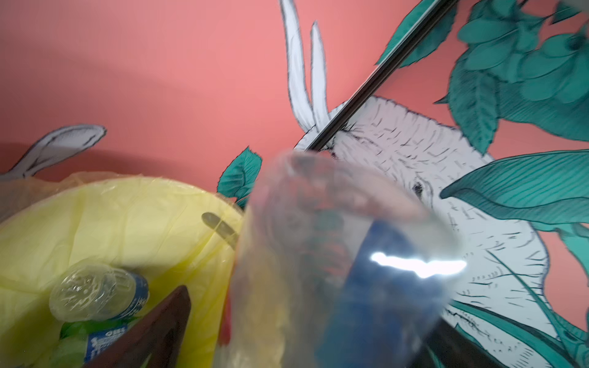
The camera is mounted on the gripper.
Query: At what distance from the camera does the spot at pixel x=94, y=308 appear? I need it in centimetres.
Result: Approximately 27.7 cm.
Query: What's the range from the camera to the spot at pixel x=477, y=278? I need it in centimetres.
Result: 54.2 cm.
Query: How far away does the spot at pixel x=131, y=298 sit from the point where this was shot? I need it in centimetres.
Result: 31.3 cm from the camera.
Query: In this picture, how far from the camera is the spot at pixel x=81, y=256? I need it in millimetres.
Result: Roughly 256 mm from the viewpoint.
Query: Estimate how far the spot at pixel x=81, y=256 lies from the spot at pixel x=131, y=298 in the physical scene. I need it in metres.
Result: roughly 0.100 m
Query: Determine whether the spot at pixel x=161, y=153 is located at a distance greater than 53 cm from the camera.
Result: No
